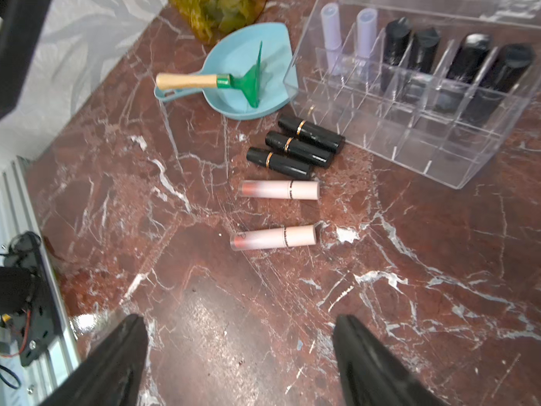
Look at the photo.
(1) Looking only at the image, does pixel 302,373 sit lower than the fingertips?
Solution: yes
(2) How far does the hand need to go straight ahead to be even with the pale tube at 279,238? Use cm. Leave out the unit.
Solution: 15.2
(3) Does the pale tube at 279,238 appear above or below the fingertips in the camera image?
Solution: above
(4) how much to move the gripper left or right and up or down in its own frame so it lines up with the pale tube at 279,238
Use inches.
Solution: right 1.6 and down 3.4
